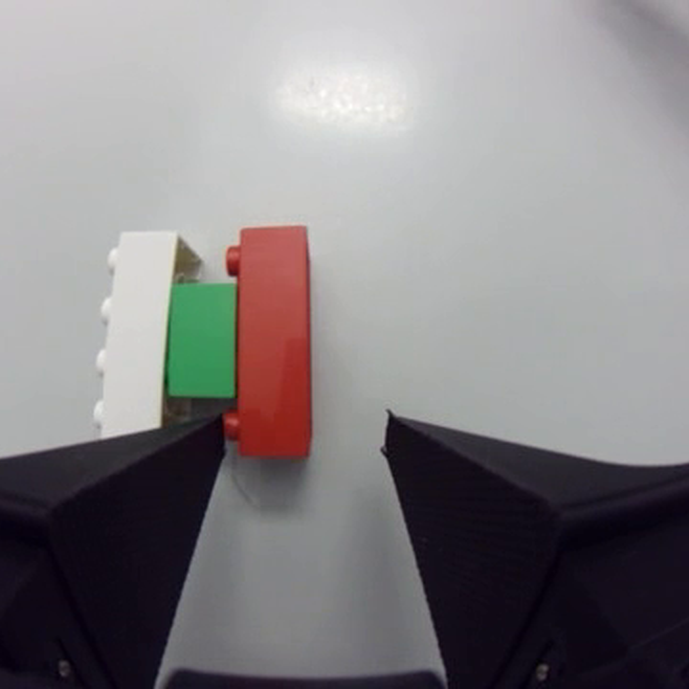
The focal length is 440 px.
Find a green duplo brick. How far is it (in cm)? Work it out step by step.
Pixel: (200, 366)
Edge pixels: (200, 284), (200, 397)
Size in pixels = 397 - 284 = 113 px
Physical size: about 3.1 cm
Distance from the camera = focal length * physical size / size in pixels = 440 * 3.1 / 113 = 12.1 cm
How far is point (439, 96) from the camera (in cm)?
16.0
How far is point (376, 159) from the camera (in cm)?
15.6
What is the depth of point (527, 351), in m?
0.14
